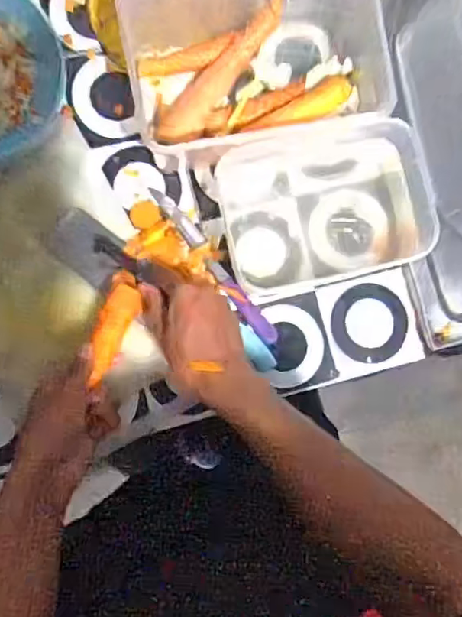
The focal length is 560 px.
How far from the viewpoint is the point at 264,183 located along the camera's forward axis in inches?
23.37

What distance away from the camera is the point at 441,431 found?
1.445 meters

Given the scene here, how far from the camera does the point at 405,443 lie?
1.445 meters

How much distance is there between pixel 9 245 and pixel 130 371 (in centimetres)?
17.0

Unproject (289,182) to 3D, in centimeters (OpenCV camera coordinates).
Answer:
(6.1, -13.1, 59.8)

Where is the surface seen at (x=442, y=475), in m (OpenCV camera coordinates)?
(0.561, 0.441, 1.441)

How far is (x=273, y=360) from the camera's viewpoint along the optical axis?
1.879 ft

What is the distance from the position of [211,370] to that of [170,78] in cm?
31.2

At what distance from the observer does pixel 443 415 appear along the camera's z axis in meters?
1.445

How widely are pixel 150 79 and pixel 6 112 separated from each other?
0.145 meters

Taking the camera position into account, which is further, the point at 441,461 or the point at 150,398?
the point at 441,461

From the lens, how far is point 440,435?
1.445 m

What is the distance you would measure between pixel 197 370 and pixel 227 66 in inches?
12.43

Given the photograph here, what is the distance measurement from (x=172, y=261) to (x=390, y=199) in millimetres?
239

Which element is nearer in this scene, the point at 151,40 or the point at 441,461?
the point at 151,40

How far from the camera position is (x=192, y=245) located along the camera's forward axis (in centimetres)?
58.7

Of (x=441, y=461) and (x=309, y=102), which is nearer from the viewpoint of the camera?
(x=309, y=102)

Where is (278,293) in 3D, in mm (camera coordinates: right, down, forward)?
(50, -15, 586)

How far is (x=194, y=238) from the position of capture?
1.933 ft

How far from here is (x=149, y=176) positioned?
59.9 cm

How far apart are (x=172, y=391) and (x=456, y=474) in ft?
3.729
